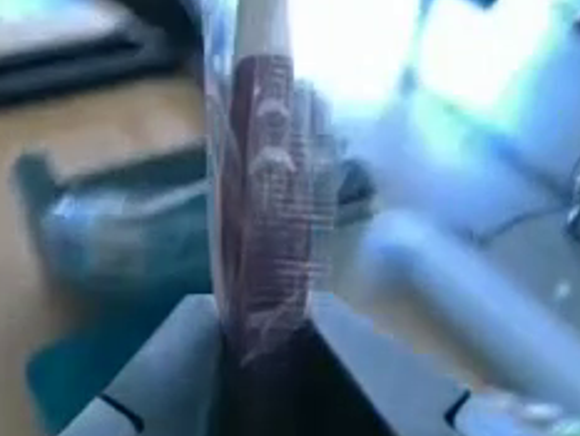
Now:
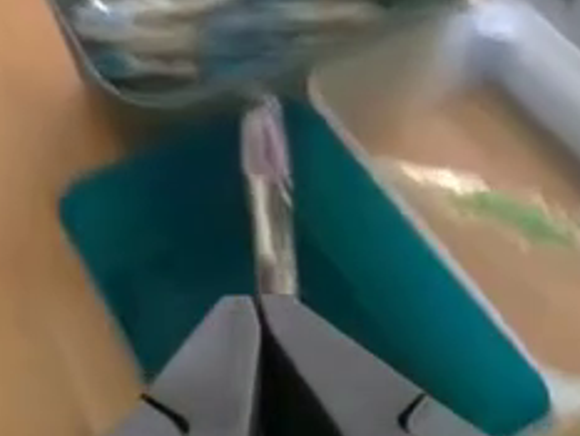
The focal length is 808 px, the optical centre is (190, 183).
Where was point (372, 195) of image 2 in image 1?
hidden
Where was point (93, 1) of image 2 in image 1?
[60, 202]
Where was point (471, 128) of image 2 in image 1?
[390, 322]
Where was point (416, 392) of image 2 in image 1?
on the gripper
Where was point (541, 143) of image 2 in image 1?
[450, 334]
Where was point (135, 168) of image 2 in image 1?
[95, 340]
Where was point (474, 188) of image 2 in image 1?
hidden
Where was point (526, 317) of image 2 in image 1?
out of view
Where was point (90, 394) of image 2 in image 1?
out of view
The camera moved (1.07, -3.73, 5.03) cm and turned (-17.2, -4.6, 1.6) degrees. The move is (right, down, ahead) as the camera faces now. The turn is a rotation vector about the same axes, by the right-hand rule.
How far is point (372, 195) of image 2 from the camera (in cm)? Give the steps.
Match in image 1: hidden, so can't triangulate
Depth ≈ 34.8 cm
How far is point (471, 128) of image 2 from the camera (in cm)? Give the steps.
Match in image 1: (390, 322)
Lens distortion: small
With the camera's turn undone = (390, 322) rotated by (17.2, 4.6, -1.6) degrees = (460, 71)
Disparity in y = 71 - 128 = -57 px
Pixels from centre = 71 - 183 = -112 px
Depth = (focal length * move down - pixels from centre * move ahead) / disparity = (808 * (-3.73) - (-112) * 5.03) / (-57) = (-3013.84 - (-563.36)) / (-57) = -2450.48 / (-57) = 43.0 cm
